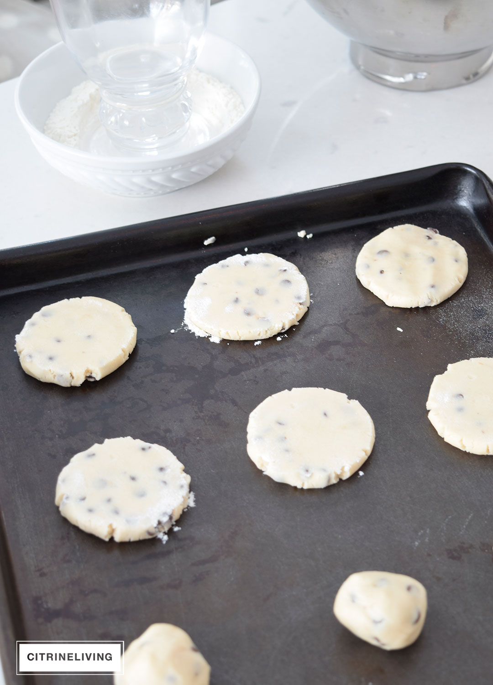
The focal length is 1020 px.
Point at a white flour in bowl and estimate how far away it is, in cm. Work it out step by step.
Pixel: (88, 99)
Edges: (47, 118), (240, 98)
Apparent size = √((240 − 47)² + (118 − 98)²) = 194 px
Actual size ≈ 12.9 cm
Distance = focal length × actual size / apparent size = 1020 × 12.9 / 194 = 67.8 cm
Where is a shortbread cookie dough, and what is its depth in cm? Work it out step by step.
Pixel: (123, 490)
Edges: (56, 492), (188, 487)
Apparent size = √((188 − 56)² + (492 − 487)²) = 132 px
Actual size ≈ 6.7 cm
Distance = focal length × actual size / apparent size = 1020 × 6.7 / 132 = 51.8 cm
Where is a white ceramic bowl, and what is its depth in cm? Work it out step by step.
Pixel: (134, 169)
Edges: (25, 126), (249, 122)
Apparent size = √((249 − 25)² + (126 − 122)²) = 224 px
Actual size ≈ 14.0 cm
Distance = focal length × actual size / apparent size = 1020 × 14.0 / 224 = 63.8 cm
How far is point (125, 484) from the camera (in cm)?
51.8
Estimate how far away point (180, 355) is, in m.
0.57
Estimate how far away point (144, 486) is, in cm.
51.7
